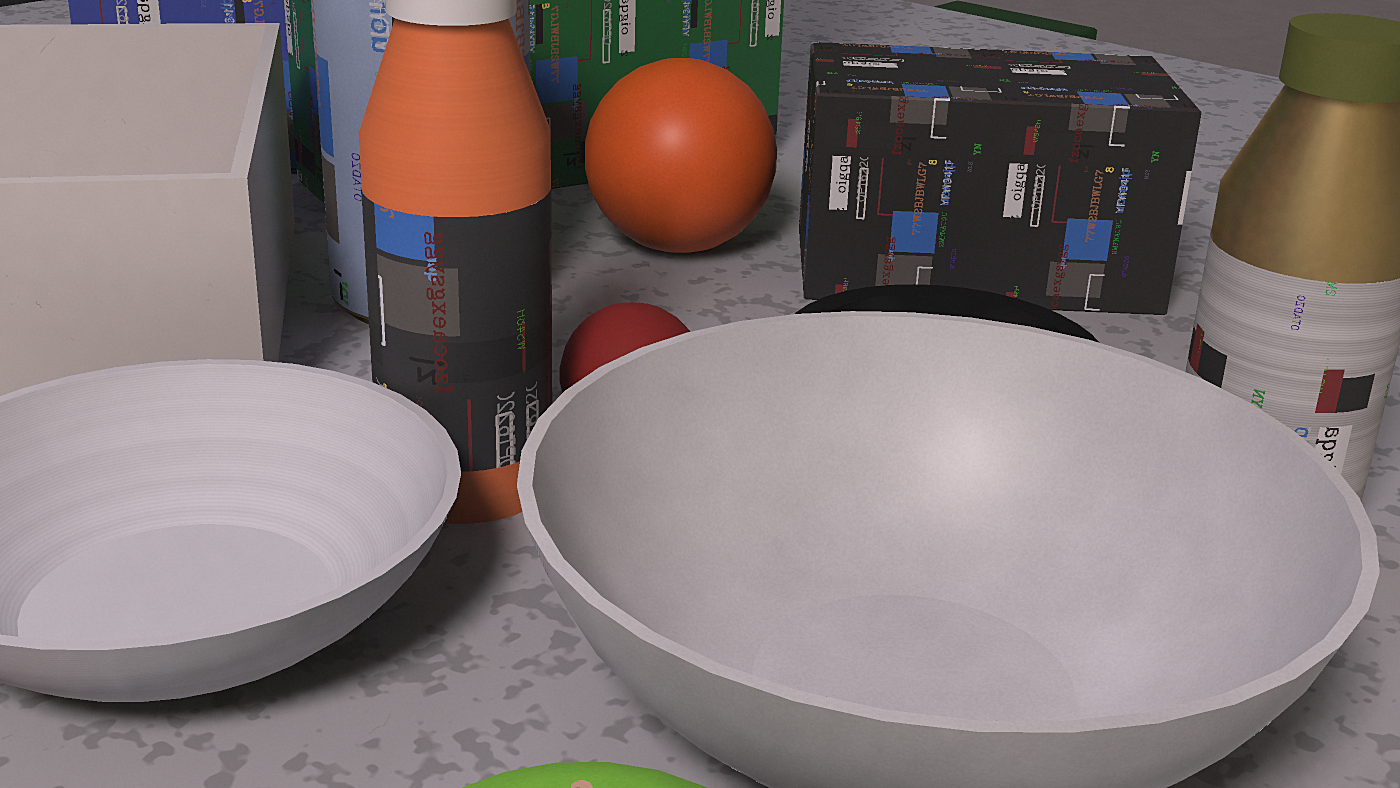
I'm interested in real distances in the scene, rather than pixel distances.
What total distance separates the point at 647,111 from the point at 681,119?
0.48 inches

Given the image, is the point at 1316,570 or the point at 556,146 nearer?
the point at 1316,570

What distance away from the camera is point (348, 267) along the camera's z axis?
51.4 centimetres

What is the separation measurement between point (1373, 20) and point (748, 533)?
0.187 m

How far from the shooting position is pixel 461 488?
16.09 inches

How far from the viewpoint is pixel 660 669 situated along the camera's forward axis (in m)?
0.276

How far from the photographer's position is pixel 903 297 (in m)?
0.499

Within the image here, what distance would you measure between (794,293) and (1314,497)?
249 mm

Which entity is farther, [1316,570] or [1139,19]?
[1139,19]

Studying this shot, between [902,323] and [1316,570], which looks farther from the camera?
[902,323]

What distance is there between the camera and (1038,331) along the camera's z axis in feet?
1.304

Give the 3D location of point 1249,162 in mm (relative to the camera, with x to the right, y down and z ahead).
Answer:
(128, -54, 381)

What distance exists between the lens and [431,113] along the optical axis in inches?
14.59

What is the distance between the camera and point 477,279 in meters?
0.385

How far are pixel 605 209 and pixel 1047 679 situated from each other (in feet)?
0.902

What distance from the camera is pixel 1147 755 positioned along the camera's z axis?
0.265 metres

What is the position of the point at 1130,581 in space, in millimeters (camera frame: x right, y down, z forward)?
(97, 42, 371)
